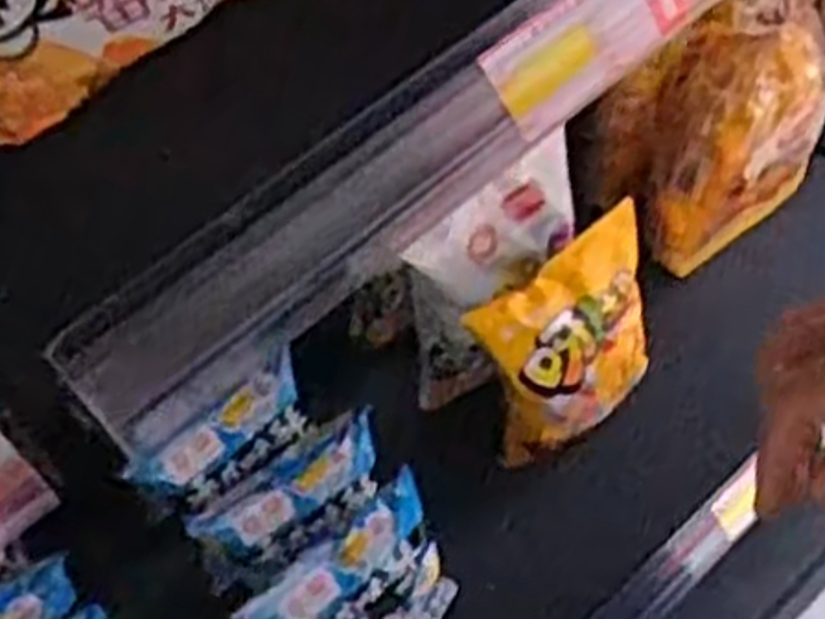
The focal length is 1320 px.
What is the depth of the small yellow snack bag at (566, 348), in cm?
97.7
